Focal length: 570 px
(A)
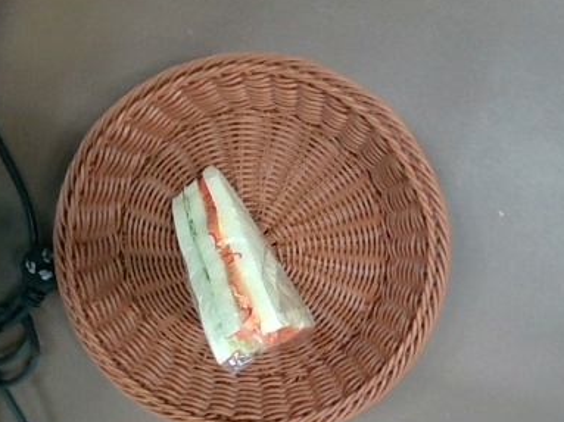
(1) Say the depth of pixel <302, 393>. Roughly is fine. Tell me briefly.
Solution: The distance between the lens and pixel <302, 393> is 45 cm.
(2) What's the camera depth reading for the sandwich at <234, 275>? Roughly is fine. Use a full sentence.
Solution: Relative to the camera, the sandwich at <234, 275> sits at a depth of 37 cm.
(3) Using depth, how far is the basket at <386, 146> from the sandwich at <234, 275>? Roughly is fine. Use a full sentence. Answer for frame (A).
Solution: From the basket at <386, 146> to the sandwich at <234, 275> it is 14 cm.
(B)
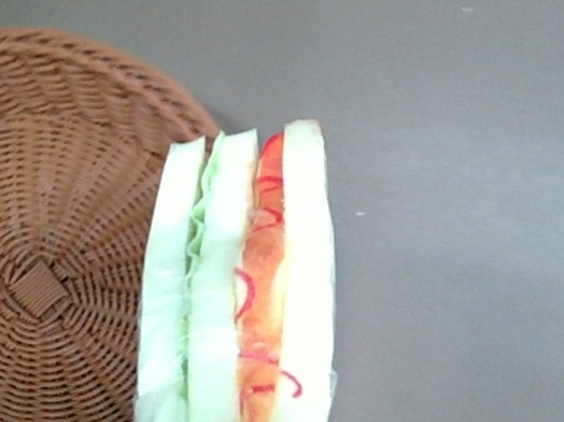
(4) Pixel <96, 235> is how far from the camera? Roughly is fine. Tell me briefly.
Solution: Measured from the camera, pixel <96, 235> is 34 cm away.
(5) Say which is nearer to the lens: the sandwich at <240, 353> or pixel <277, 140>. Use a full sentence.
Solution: Comparing how far the sandwich at <240, 353> and pixel <277, 140> are from the camera, the nearer is the sandwich at <240, 353>.
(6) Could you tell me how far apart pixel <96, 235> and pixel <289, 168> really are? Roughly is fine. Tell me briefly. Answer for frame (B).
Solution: As the crow flies, pixel <96, 235> to pixel <289, 168> is 22 cm.
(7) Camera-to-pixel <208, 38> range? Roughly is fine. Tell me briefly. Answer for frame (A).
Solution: Pixel <208, 38> has a depth from the camera of 46 cm.
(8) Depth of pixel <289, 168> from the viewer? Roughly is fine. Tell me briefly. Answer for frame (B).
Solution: The range from the camera to pixel <289, 168> is 15 cm.
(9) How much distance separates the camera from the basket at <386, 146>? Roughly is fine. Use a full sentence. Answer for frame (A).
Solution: Looking through the camera, the basket at <386, 146> is about 41 cm away.
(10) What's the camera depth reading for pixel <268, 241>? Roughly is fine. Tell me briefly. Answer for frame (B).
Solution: The camera sees pixel <268, 241> at a depth of 14 cm.
